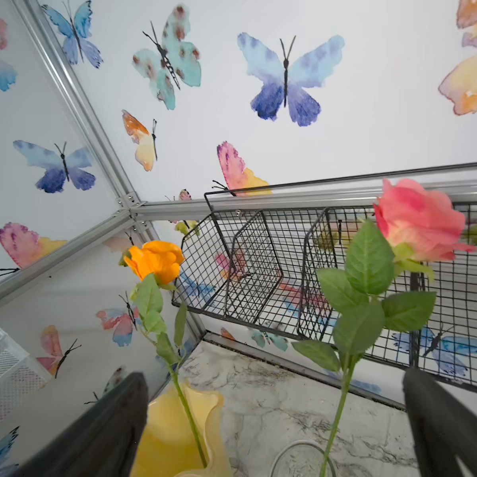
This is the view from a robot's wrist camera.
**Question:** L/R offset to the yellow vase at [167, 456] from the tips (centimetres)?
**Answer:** Probably 14.0 centimetres left.

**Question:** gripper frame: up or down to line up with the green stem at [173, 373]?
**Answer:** Go down.

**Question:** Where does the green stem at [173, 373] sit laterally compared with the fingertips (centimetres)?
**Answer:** Should be 13.6 centimetres left.

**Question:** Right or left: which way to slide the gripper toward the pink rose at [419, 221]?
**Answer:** The answer is right.

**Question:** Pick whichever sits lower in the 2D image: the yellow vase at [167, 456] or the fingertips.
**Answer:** In the 2D image, the yellow vase at [167, 456] appears lower than the fingertips.

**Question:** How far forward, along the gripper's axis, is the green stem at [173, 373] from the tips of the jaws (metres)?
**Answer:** 0.189 metres or so.

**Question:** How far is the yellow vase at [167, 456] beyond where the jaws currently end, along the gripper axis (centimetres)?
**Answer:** Estimated 13.8 centimetres.

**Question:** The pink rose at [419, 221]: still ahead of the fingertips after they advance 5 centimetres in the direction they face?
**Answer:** Yep

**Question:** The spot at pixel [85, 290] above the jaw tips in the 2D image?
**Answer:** Yep.

